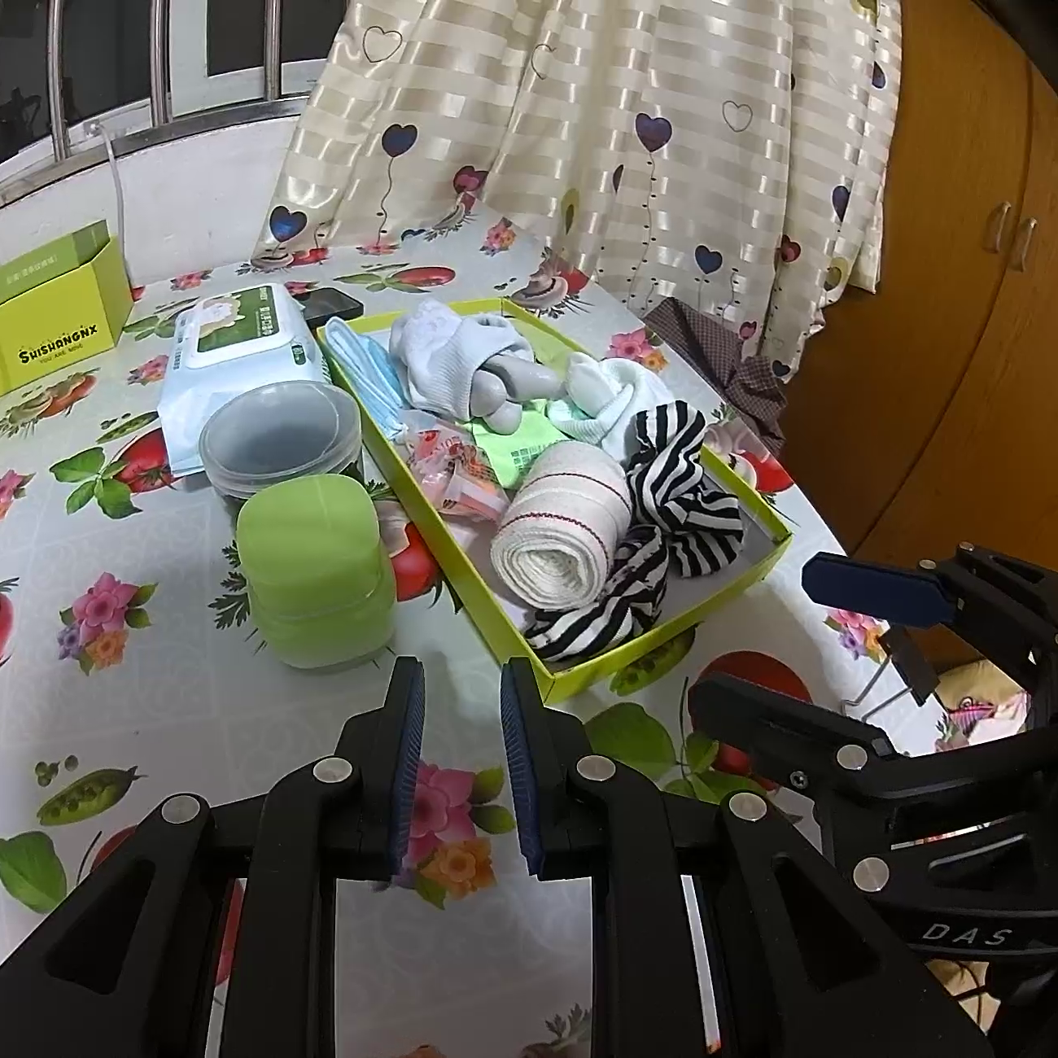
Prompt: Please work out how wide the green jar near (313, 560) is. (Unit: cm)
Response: 4.5

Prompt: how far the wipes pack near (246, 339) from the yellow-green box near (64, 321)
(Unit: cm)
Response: 30.0

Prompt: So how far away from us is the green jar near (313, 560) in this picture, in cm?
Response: 15.0

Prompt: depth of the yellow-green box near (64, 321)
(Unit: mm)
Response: 334

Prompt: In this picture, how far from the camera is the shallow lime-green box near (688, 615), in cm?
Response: 18.1

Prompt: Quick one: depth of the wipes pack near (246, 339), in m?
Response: 0.239

